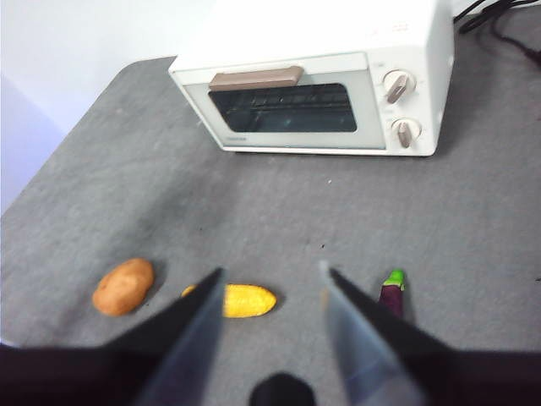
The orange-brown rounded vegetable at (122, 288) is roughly 6.3 centimeters across.
